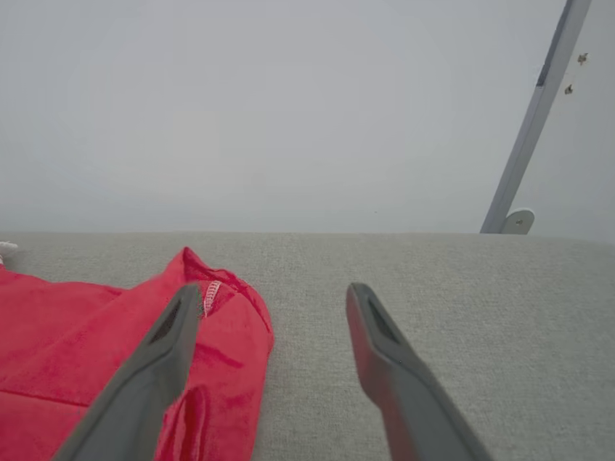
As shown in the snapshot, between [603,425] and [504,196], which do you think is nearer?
[603,425]

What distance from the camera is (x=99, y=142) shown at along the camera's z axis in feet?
1.503

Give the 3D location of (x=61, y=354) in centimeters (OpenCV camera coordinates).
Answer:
(-16.3, 8.3, 22.0)

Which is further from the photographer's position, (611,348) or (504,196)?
(504,196)

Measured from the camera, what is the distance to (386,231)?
22.59 inches

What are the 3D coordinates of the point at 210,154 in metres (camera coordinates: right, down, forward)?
(-0.132, -0.106, 0.482)

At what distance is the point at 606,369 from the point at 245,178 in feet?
1.375

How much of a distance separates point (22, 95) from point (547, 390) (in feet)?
1.988

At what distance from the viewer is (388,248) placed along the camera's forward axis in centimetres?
36.2

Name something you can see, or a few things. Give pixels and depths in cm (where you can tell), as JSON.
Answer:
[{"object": "slanted grey metal strut", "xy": [534, 117]}, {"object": "pale wall", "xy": [236, 95], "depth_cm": 43.6}]

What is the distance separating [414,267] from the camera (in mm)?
337

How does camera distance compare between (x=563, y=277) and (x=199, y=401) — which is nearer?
(x=199, y=401)

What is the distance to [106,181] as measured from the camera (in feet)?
1.624

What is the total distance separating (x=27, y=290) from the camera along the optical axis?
10.58 inches

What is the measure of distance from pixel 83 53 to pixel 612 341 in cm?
57.1

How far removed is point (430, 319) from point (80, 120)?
469 mm

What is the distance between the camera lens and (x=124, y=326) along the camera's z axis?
236 millimetres

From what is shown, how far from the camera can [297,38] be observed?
400mm
